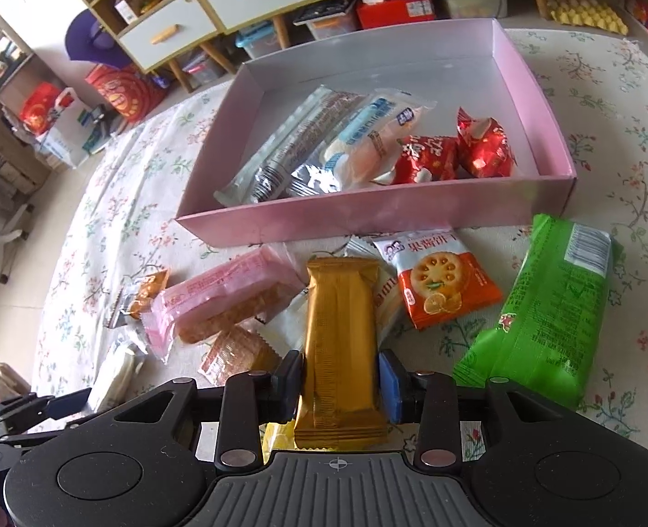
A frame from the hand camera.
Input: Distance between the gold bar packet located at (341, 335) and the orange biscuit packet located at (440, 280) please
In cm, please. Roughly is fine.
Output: Straight line: 7cm.
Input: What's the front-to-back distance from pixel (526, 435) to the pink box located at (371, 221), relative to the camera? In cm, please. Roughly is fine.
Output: 15cm more distance.
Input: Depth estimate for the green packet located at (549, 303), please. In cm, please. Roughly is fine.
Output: Looks like 11cm.
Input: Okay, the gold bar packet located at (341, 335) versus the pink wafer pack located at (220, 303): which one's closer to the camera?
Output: It looks like the gold bar packet is nearer.
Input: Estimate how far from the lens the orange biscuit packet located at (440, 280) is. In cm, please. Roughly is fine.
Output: Close to 17cm.
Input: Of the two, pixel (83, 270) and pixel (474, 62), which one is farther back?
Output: Pixel (83, 270), I'd say.
